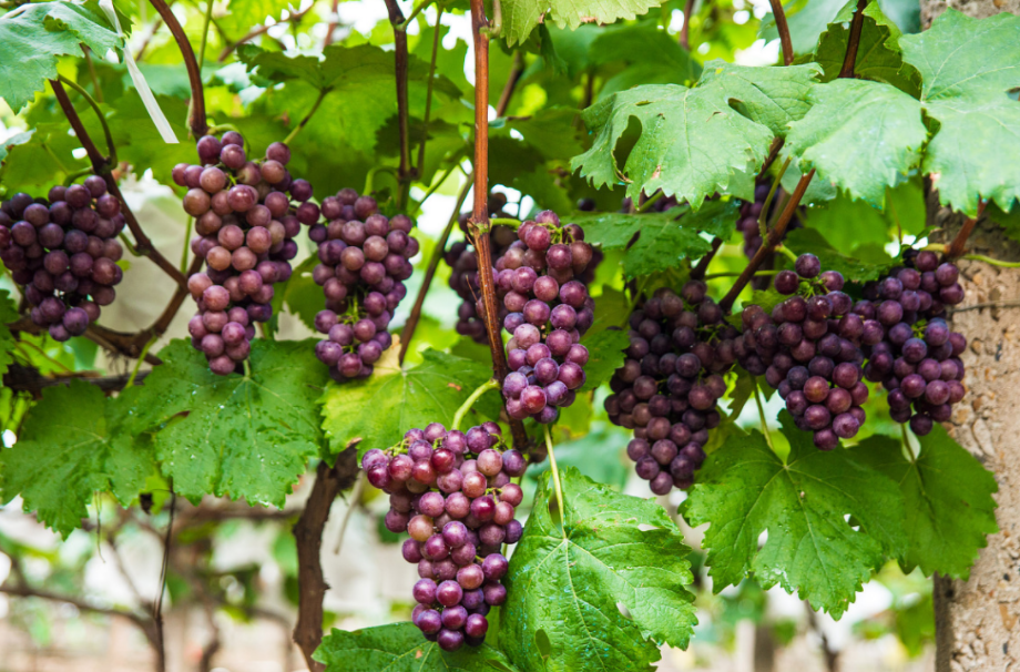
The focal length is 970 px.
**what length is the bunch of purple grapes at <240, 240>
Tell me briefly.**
My estimate is 0.175m.

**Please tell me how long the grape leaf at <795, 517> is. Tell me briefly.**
Roughly 0.160m.

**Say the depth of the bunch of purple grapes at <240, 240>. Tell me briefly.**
Close to 0.693m.

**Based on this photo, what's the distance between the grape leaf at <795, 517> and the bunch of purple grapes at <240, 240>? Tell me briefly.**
roughly 0.447m

